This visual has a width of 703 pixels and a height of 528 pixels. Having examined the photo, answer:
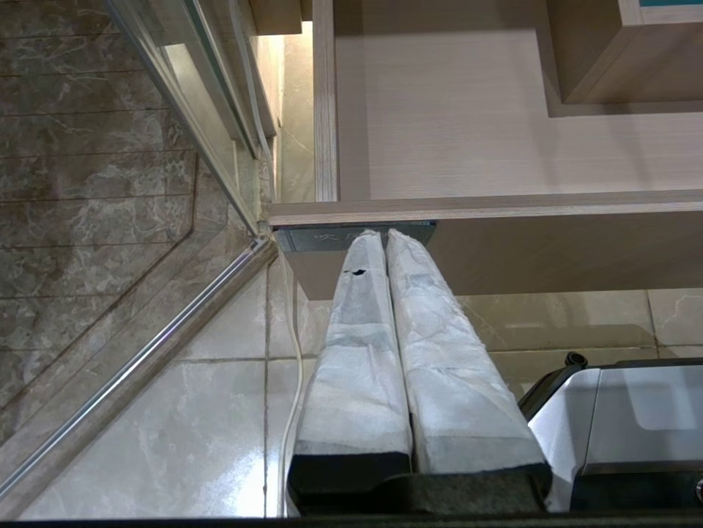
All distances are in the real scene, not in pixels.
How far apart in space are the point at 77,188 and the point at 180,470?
16.58 inches

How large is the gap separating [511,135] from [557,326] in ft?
1.010

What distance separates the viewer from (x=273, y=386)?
62.5 centimetres

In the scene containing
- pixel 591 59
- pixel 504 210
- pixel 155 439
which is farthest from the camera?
pixel 155 439

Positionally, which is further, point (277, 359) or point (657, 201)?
point (277, 359)

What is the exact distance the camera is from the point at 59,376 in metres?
0.604

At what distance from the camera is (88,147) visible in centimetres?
69.9

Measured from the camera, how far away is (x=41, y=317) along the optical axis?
622mm

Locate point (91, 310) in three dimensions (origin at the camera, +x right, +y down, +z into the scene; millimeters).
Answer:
(-348, 62, 626)

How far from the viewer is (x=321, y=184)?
0.347 metres

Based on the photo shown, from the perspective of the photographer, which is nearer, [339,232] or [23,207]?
[339,232]

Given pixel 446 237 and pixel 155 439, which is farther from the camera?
pixel 155 439

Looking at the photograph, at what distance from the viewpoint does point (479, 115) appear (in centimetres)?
47.6

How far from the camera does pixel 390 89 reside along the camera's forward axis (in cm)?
48.5

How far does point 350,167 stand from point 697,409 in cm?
38.0

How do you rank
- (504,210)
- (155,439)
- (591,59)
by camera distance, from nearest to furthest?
(504,210), (591,59), (155,439)

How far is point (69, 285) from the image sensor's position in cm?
63.5

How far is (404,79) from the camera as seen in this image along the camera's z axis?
48.8 centimetres

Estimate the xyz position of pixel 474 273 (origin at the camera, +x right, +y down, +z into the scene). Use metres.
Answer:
(0.091, 0.007, 0.356)

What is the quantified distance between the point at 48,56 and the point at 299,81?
39.7 centimetres

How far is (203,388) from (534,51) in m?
0.555

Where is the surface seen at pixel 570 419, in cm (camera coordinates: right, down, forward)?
(19.1, 13.6, 41.9)

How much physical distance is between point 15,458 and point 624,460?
673 mm
